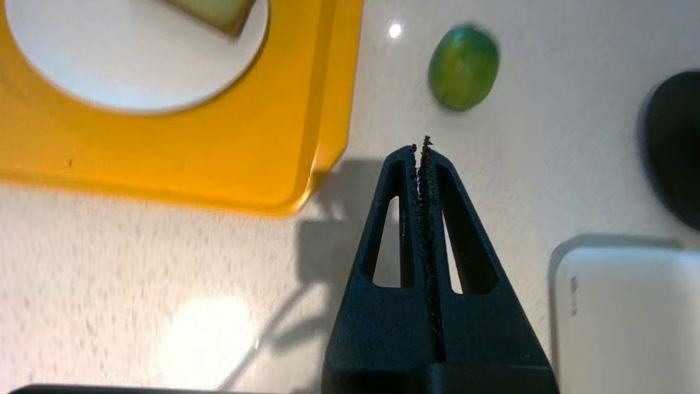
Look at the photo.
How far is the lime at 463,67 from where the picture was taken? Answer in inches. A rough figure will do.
About 14 in.
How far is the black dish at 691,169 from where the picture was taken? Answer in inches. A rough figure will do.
About 17 in.
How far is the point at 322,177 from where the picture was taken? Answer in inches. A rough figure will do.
About 14 in.
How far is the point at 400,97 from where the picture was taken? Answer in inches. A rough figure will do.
About 16 in.
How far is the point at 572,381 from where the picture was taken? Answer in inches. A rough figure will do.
About 15 in.
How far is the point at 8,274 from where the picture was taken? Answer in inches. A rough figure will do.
About 13 in.
